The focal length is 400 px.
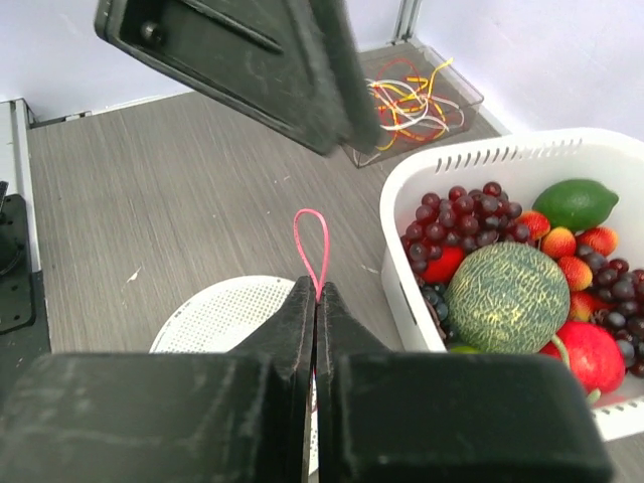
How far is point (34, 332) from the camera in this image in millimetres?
436

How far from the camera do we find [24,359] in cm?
42.0

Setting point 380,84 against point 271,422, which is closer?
point 271,422

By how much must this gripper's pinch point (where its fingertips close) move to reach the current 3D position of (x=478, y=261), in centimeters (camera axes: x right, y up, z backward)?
(15.9, -0.2, -24.8)

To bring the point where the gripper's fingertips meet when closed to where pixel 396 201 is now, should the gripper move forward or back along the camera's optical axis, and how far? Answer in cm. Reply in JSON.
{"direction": "forward", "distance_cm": 24.3}

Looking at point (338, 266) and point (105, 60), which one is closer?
point (338, 266)

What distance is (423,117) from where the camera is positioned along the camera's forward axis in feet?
2.146

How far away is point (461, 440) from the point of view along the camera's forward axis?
0.100 feet

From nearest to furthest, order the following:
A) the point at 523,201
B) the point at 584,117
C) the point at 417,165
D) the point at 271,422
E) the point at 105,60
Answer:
the point at 271,422 < the point at 417,165 < the point at 523,201 < the point at 584,117 < the point at 105,60

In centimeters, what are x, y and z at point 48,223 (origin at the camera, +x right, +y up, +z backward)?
(-36.2, 2.3, -51.4)

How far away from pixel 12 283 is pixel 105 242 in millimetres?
107

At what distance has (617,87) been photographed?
505mm

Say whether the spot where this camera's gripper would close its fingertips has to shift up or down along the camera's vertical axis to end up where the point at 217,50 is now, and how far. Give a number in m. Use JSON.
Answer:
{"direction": "up", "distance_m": 0.082}

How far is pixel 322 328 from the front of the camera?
0.096 meters

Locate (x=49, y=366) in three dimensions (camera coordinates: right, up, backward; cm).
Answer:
(-2.4, -1.1, -3.4)

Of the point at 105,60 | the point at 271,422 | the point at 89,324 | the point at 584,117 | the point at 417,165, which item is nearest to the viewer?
the point at 271,422

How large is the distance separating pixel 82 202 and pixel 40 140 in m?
0.152

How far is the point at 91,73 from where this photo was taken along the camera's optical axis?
0.649 metres

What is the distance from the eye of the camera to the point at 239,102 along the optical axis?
0.135 m

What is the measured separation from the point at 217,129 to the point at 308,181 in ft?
0.588

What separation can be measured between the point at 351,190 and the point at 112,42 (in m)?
0.459

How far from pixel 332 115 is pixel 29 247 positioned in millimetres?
524

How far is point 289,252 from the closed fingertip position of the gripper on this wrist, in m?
0.365

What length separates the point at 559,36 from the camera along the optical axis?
0.550m

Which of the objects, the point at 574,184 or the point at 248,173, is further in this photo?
the point at 248,173

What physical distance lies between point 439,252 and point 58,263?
1.498 feet

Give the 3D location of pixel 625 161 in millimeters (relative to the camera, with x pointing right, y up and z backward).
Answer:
(346, 91, -447)
